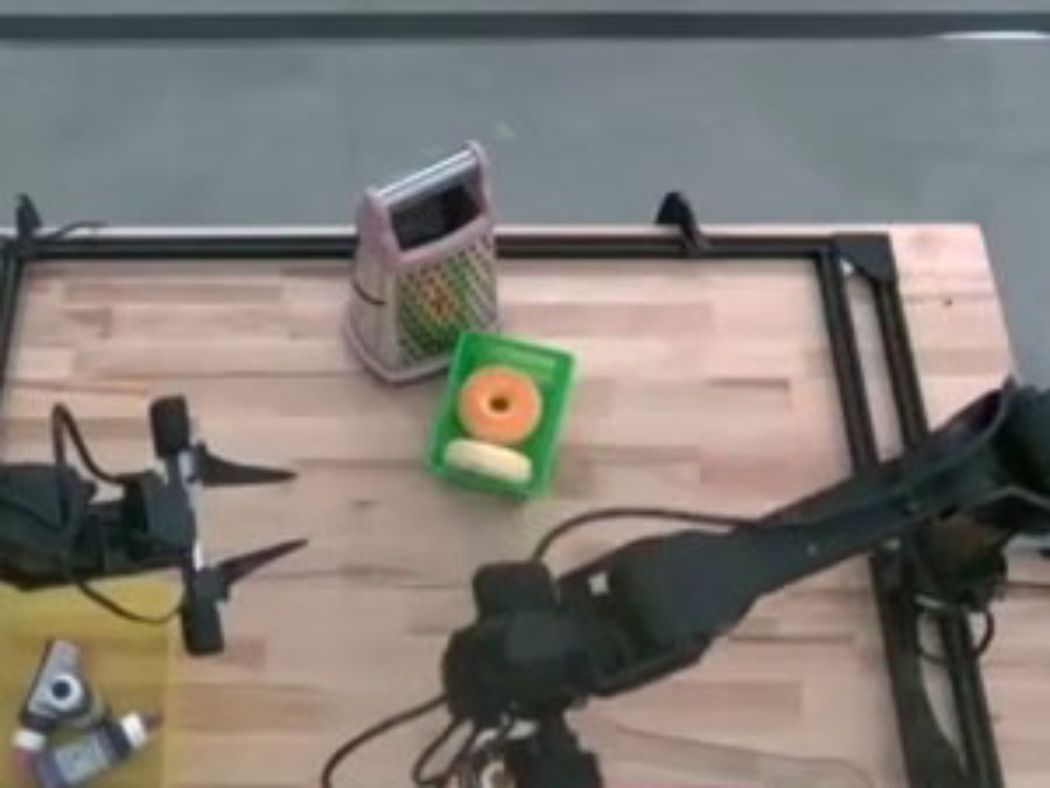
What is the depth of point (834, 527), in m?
0.65
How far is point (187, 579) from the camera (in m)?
0.81
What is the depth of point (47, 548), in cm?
70.8
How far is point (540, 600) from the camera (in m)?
0.84
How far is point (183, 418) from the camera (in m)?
0.81
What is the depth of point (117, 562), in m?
0.78
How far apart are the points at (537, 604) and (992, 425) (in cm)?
33.3
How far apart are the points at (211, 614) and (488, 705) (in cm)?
21.1
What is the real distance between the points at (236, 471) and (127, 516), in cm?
8.9
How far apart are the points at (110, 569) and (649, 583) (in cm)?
36.8
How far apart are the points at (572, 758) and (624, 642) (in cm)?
11.7
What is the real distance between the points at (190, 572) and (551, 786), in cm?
29.6
